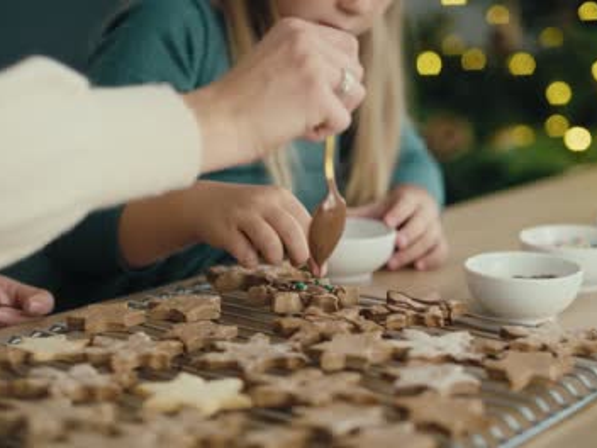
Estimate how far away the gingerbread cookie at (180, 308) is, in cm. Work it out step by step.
Edge pixels: (149, 308), (221, 308)
Real span ≈ 8.1 cm
Span in the image = 221 - 149 = 72 px
Focal length ≈ 1000 px
Distance = focal length × real span / span in the image = 1000 × 8.1 / 72 = 112.5 cm
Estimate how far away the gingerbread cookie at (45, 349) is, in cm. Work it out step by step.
Edge pixels: (11, 346), (89, 340)
Real span ≈ 7.7 cm
Span in the image = √((89 - 11)² + (346 - 340)²) = 78 px
Distance = focal length × real span / span in the image = 1000 × 7.7 / 78 = 98.7 cm
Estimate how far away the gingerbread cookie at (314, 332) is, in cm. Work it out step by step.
Edge pixels: (275, 328), (351, 331)
Real span ≈ 8.0 cm
Span in the image = √((351 - 275)² + (331 - 328)²) = 76 px
Distance = focal length × real span / span in the image = 1000 × 8.0 / 76 = 105.3 cm
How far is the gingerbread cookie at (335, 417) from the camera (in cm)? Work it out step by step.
Edge pixels: (295, 423), (384, 409)
Real span ≈ 7.5 cm
Span in the image = √((384 - 295)² + (423 - 409)²) = 90 px
Distance = focal length × real span / span in the image = 1000 × 7.5 / 90 = 83.3 cm
